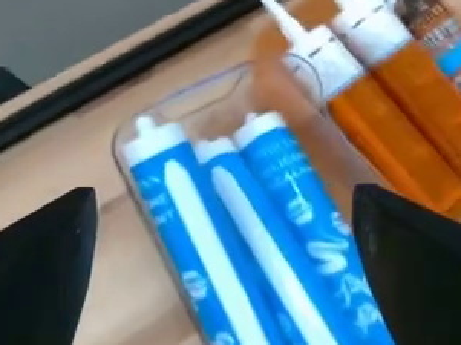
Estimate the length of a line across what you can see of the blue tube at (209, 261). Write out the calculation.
Physical size ~ 4.8 cm
Opposite edges: (180, 275), (242, 246)
Size in pixels = sqrt((242 - 180)**2 + (275 - 246)**2) = 68 px
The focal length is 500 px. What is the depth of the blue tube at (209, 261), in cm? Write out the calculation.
Depth = focal length * physical size / size in pixels = 500 * 4.8 / 68 = 35.3 cm
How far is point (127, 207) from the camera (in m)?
0.44
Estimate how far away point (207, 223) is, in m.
0.34
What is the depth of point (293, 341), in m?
0.34
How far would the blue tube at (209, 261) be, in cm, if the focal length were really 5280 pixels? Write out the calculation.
Depth = focal length * physical size / size in pixels = 5280 * 4.8 / 68 = 372.7 cm
